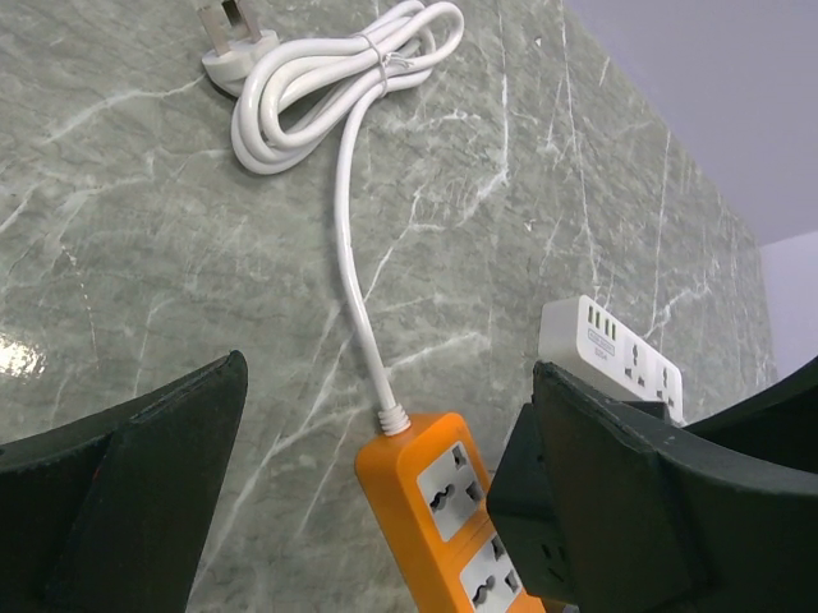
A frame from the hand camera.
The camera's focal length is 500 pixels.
1. In this wrist photo, which way must the white power strip @ (583, 339) be shifted sideways to sit at the horizontal centre?
Left.
2. Is the claw hovering to the right of the orange power strip @ (439, 567)?
Nope.
3. To reach the orange power strip @ (439, 567) in this image, which way should the white power strip @ (583, 339) go vertically?
Down.
4. Would carrying the orange power strip @ (439, 567) to the white power strip @ (583, 339) move it farther from the camera or closer to the camera?
Farther.
